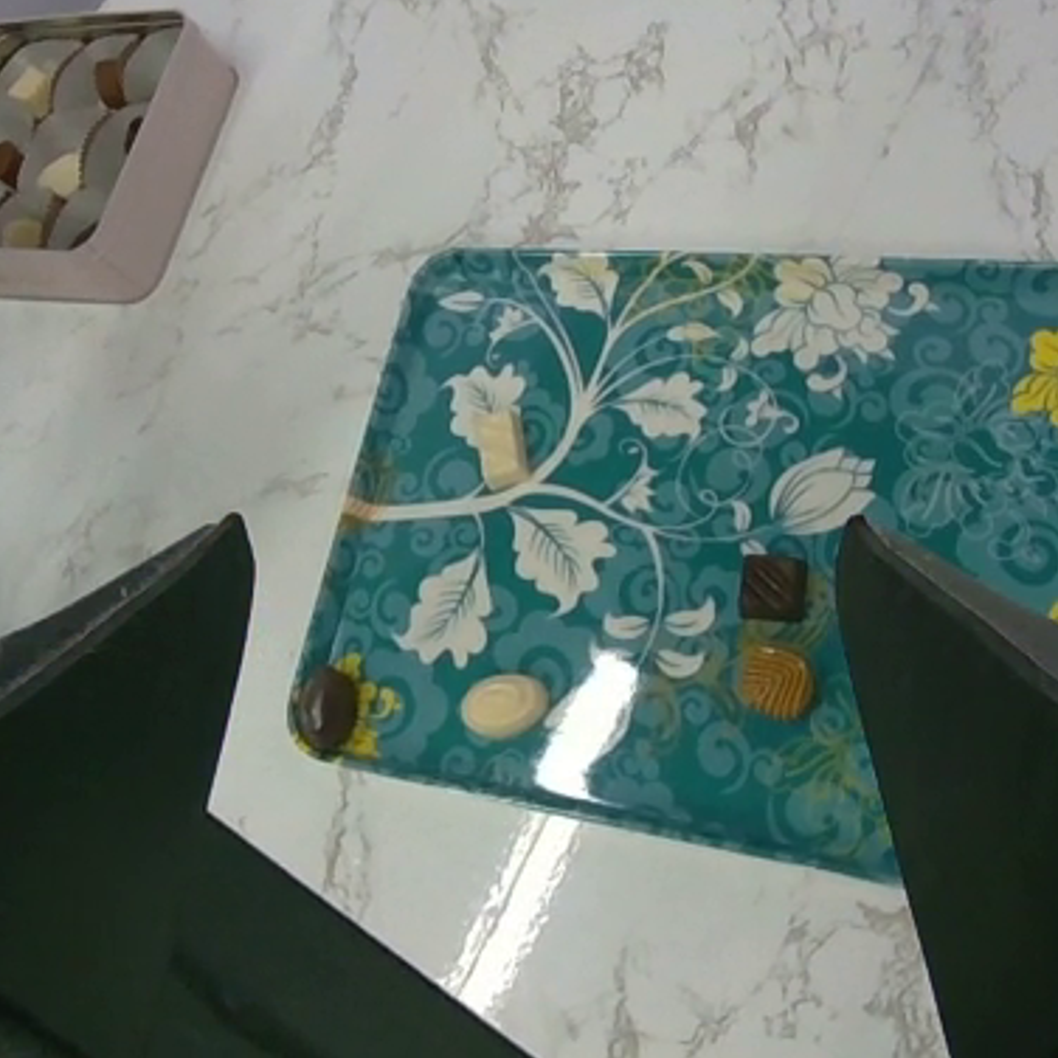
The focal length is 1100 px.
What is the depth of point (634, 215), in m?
0.578
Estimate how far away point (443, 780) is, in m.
0.476
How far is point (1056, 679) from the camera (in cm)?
8.9
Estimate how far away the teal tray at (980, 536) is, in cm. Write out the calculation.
Actual size ≈ 26.7 cm
Edge pixels: (751, 852), (770, 253)
Size in pixels = √((770 - 751)² + (852 - 253)²) = 599 px
Depth = focal length · actual size / size in pixels = 1100 · 26.7 / 599 = 49.0 cm
